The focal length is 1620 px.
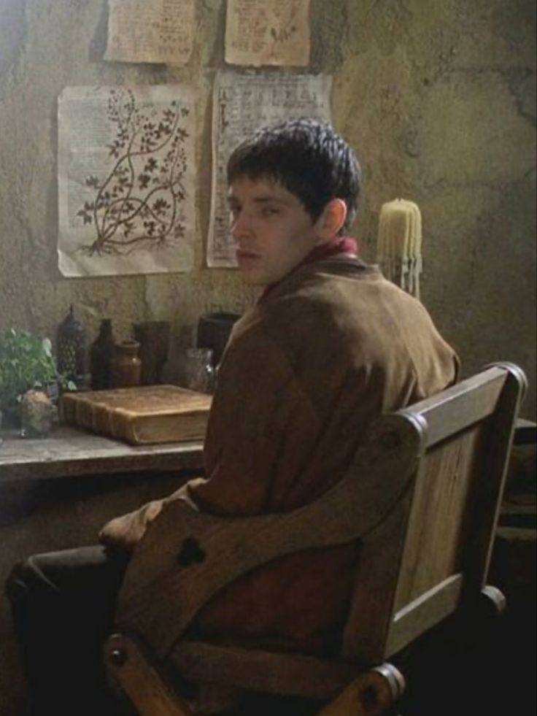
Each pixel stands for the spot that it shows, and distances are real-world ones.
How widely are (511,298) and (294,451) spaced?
69.2 inches

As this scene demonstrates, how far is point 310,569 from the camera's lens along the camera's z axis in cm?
267

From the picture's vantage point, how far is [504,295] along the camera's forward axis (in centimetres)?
429

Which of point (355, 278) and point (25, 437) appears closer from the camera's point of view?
point (355, 278)

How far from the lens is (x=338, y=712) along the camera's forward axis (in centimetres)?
264

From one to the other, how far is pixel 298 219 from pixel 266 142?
5.8 inches

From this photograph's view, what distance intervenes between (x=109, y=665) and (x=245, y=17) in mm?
1650

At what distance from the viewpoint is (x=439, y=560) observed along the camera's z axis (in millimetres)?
2869

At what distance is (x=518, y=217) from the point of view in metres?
4.26

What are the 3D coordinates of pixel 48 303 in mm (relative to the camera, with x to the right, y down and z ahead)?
(-497, -124, 3662)

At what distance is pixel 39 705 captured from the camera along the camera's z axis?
3.02m

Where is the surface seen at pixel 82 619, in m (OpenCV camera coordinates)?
(-0.34, 0.47, 2.95)

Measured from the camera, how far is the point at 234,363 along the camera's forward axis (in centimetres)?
271

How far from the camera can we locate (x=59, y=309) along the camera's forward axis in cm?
368

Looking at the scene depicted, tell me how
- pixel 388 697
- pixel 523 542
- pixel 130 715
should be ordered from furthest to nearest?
pixel 523 542 → pixel 130 715 → pixel 388 697

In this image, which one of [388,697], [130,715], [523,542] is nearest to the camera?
[388,697]

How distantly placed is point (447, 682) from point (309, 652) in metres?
1.15

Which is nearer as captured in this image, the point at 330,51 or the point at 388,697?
the point at 388,697

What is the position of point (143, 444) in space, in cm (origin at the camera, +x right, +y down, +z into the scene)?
(-26, 18, 334)

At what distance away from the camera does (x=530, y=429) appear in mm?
4008

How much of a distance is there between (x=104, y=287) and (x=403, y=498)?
1.37m

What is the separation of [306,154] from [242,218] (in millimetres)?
162
